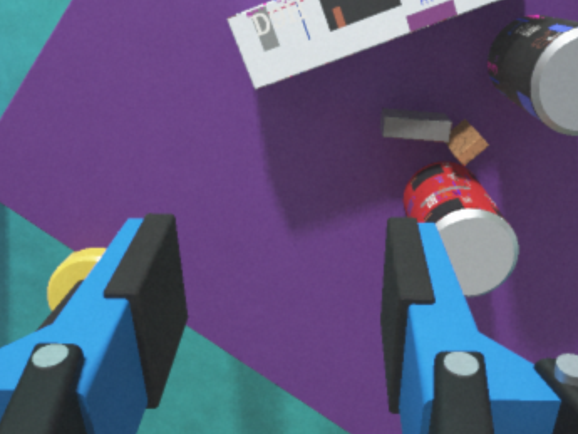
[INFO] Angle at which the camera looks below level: 68 deg
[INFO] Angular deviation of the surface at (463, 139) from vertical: 1 deg
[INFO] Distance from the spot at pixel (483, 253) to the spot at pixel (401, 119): 12.3 centimeters
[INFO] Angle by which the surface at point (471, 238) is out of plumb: 90 deg
